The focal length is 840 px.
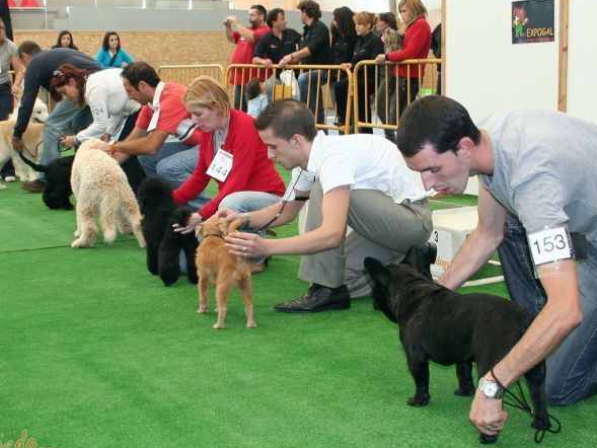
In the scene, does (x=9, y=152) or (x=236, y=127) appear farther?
(x=9, y=152)

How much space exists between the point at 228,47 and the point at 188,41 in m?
0.96

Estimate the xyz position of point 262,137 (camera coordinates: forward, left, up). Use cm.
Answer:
(380, 16, 39)

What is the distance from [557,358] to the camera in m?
2.97

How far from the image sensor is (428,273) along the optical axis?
11.4 ft

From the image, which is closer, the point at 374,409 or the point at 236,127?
the point at 374,409

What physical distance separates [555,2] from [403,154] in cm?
423

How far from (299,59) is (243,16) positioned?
9566 millimetres

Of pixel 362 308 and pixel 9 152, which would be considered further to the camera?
pixel 9 152

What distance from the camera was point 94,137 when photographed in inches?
276

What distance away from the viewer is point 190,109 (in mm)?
4707

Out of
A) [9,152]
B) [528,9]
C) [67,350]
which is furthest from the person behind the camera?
[9,152]

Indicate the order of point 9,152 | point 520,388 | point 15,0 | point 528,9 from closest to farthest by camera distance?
point 520,388 < point 528,9 < point 9,152 < point 15,0

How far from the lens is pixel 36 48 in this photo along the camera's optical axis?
29.0 feet

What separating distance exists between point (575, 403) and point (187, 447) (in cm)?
138

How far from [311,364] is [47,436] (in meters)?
1.14

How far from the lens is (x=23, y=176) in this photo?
9582mm

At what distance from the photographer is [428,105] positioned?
2428mm

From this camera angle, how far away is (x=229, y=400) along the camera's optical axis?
3.14 m

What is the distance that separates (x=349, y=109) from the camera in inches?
364

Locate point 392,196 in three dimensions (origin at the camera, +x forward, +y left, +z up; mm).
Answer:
(4294, -479, 142)

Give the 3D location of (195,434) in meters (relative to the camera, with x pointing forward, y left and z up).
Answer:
(2.85, 0.35, -0.71)

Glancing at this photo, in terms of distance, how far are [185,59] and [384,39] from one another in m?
8.88
